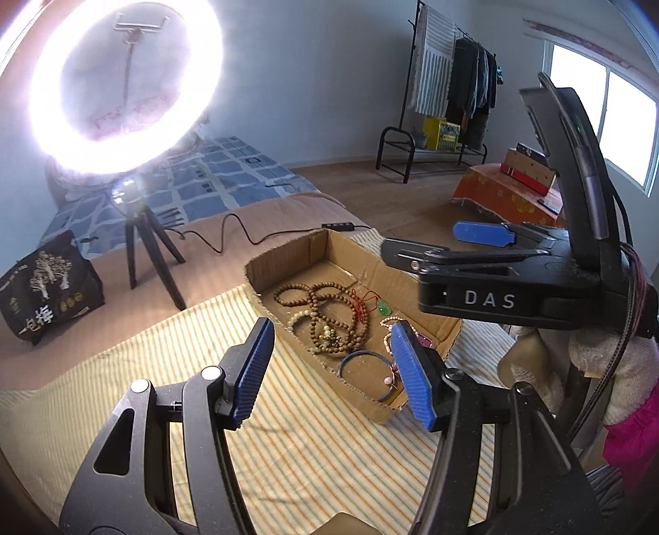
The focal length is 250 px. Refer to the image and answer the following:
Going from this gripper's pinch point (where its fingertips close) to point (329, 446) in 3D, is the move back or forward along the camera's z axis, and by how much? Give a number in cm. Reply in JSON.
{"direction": "forward", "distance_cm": 8.3}

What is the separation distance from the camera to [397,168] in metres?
2.026

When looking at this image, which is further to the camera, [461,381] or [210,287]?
[210,287]

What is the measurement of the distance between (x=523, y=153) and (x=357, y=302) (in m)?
1.837

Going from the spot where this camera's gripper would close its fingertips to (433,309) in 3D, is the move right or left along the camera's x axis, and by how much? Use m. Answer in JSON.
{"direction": "right", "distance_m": 0.047}

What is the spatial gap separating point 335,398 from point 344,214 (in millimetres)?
448

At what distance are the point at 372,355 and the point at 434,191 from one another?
5.719 feet

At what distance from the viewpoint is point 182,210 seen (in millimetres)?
590

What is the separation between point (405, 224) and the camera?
1.291 meters

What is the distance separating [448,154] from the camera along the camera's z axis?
8.416 feet

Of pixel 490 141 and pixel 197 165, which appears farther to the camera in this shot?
pixel 490 141

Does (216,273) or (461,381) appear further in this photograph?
(216,273)

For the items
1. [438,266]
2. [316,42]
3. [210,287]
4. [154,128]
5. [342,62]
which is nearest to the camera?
[438,266]

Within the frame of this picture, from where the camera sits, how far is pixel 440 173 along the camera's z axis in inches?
84.50

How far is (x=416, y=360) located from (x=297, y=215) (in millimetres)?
518

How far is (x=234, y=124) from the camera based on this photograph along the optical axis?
1.379 m

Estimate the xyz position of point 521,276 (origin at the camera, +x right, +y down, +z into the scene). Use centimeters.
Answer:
(7.8, 0.7, 8.1)

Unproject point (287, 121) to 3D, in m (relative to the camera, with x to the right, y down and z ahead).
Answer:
(-0.298, -0.968, 1.570)

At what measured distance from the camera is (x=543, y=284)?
0.239 ft

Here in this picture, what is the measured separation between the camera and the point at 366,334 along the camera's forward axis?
0.331 meters

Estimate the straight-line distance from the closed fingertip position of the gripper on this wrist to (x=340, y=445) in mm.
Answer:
182

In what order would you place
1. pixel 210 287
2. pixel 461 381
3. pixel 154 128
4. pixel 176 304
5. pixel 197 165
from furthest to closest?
pixel 197 165 > pixel 210 287 > pixel 176 304 > pixel 154 128 > pixel 461 381

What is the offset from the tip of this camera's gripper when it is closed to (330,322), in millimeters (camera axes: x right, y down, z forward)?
(0, 49, 202)

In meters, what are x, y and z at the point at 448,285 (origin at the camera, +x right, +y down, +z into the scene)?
(0.051, 0.011, 0.101)

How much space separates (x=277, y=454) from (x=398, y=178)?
193.6 centimetres

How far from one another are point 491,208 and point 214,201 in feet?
5.009

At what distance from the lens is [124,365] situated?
0.775 ft
